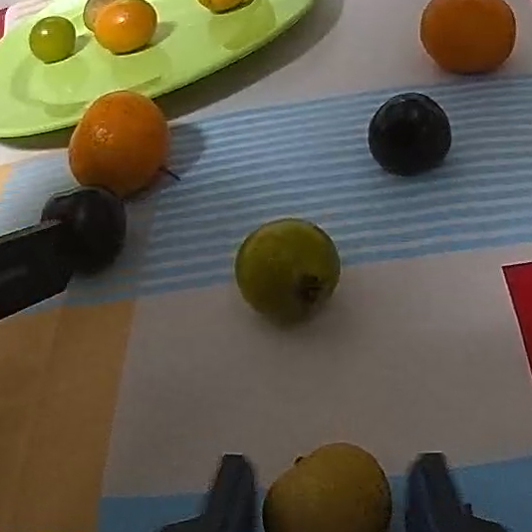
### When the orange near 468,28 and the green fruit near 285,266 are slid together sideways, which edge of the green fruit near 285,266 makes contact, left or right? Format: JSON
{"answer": "right"}

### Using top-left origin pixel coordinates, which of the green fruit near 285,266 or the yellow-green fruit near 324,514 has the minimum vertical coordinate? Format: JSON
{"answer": "the green fruit"}

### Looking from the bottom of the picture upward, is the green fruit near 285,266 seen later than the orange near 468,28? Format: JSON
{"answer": "no"}

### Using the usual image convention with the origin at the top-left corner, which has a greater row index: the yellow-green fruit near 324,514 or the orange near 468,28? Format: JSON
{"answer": "the yellow-green fruit"}

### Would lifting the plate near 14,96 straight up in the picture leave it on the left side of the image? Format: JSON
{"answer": "yes"}

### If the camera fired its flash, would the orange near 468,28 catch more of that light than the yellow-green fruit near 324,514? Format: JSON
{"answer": "no"}

